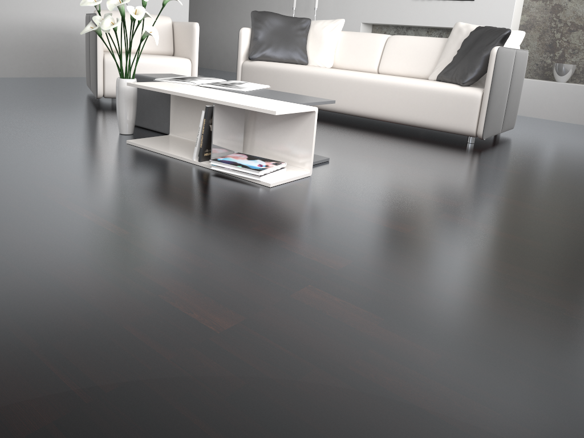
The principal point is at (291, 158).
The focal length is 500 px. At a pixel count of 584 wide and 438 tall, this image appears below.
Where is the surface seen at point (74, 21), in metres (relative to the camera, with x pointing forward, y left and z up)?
(5.31, 2.30, 1.45)

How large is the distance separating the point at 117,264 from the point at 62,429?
0.56m

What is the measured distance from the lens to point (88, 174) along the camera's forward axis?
2.02 meters

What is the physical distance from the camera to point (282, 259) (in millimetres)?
1399

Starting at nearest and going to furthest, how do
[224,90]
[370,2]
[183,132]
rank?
1. [224,90]
2. [183,132]
3. [370,2]

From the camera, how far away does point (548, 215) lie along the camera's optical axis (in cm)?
199

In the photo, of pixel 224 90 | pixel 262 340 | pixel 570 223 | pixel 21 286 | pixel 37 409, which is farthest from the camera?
pixel 224 90

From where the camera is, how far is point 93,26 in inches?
98.9

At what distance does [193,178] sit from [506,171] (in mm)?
1684

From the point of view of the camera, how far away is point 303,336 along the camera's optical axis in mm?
1044

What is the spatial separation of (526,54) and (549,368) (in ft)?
10.8

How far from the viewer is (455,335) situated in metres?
1.09

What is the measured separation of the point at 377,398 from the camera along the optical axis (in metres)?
0.88

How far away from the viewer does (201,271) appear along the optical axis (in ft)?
4.22

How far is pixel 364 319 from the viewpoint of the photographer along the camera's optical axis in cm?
113

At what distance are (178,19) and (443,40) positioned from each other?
3.58 m

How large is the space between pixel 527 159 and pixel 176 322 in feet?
8.70

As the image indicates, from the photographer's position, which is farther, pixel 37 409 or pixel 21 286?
pixel 21 286

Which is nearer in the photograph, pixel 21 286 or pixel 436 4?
pixel 21 286

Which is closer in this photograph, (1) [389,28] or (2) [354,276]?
(2) [354,276]

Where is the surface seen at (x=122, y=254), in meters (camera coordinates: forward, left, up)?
(1.34, 0.45, -0.26)

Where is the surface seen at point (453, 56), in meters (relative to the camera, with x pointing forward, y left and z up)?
(3.84, -1.24, 0.78)

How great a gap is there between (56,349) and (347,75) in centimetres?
321
